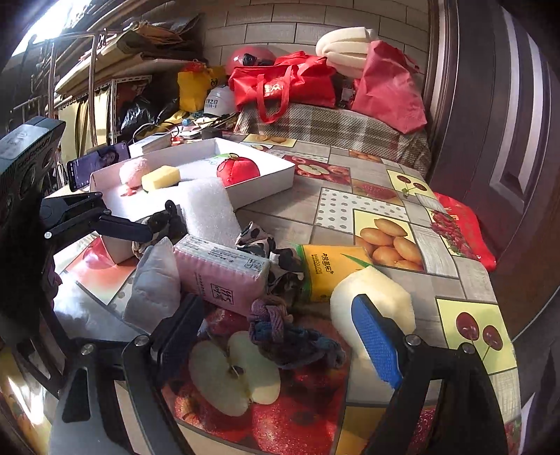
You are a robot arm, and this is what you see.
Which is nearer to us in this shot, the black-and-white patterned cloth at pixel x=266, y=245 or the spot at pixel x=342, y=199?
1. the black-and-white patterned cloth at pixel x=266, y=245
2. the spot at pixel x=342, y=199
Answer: 1.
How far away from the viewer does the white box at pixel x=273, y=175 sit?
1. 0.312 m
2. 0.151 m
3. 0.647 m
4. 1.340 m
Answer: 1.
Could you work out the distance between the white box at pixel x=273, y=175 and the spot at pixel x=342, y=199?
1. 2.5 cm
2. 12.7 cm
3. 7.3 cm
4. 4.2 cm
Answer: 2.
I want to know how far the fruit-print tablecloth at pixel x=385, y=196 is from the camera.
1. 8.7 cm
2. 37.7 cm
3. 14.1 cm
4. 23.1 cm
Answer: 2.
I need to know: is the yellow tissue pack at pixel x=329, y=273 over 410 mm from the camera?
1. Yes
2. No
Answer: 2.
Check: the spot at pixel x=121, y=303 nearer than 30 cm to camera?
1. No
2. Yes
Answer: 2.
